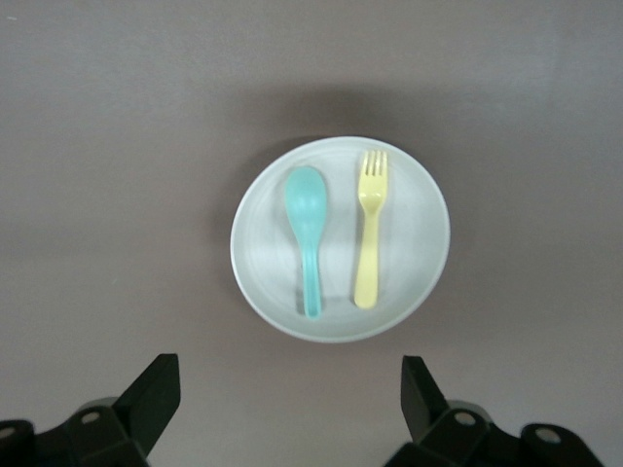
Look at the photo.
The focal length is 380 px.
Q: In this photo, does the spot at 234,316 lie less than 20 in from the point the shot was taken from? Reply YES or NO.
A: YES
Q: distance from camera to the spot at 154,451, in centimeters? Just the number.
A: 42
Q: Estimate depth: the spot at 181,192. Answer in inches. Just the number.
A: 13
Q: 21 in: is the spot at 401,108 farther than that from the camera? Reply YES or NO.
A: NO
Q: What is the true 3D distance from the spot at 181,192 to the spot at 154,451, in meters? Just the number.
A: 0.31
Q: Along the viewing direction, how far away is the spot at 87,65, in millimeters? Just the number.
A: 282
